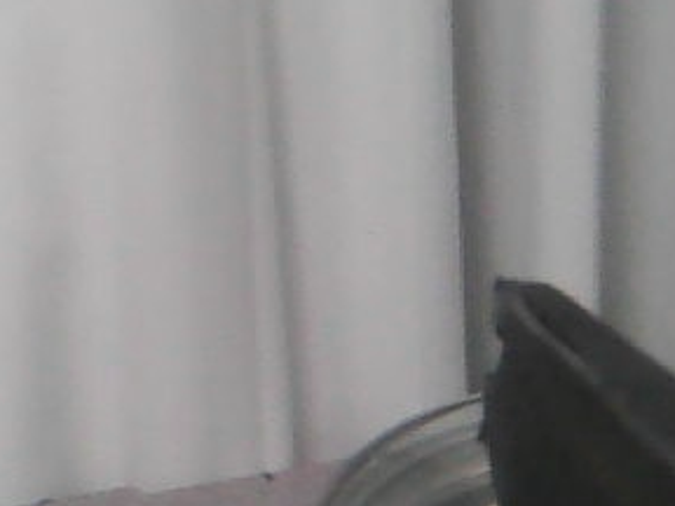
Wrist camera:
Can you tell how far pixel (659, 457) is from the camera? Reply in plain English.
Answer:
It's about 8.6 cm away.
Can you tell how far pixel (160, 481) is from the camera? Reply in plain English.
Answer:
It's about 68.0 cm away.
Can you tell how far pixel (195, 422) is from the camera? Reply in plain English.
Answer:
It's about 67.2 cm away.
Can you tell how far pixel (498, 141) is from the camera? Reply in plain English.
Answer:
It's about 72.0 cm away.
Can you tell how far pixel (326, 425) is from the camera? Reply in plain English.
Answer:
It's about 70.5 cm away.
